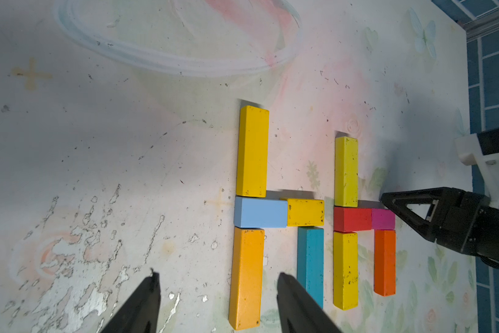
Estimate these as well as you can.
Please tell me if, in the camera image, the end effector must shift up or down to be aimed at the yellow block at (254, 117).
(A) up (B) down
A
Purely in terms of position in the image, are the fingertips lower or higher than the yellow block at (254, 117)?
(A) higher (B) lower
B
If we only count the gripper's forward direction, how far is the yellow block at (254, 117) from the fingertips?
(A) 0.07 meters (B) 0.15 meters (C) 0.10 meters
B
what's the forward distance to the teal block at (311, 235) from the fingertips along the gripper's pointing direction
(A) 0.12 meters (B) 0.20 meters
A
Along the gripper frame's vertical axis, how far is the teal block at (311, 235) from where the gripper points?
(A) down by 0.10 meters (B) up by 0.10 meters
A
